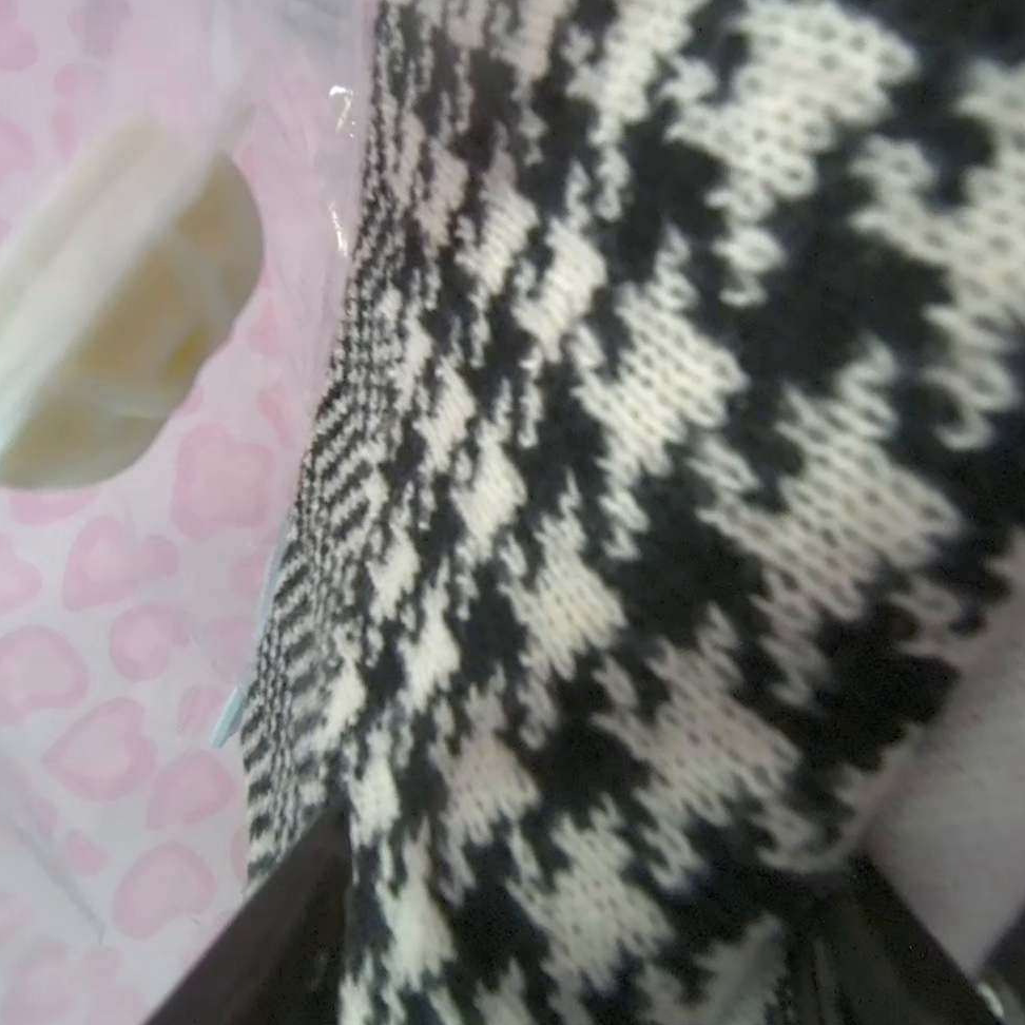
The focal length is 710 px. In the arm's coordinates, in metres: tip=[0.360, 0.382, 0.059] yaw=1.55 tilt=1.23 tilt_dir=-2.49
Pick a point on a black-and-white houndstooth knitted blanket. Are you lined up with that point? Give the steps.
Black-and-white houndstooth knitted blanket: pixel (654, 362)
Where the gripper would land if it went straight down: (568, 852)
Offset right in the picture: about 0.041 m
Offset up in the picture: about 0.047 m
Picture right, in the arm's axes = (cos(yaw), sin(yaw)) = (cos(1.55), sin(1.55)) = (0.021, 1.000)
Picture up, in the arm's axes = (-sin(yaw), cos(yaw)) = (-1.000, 0.021)
Move = offset right * picture right + offset up * picture up = 0.041 * (0.021, 1.000) + 0.047 * (-1.000, 0.021) = (-0.046, 0.042) m
Target = tip + move = (0.360, 0.382) + (-0.046, 0.042) = (0.314, 0.424) m
Distance to move = sqrt((-0.046)^2 + 0.042^2) = 0.062 m
Lined up (within 0.02 m)? 0.062 >= 0.02, so no
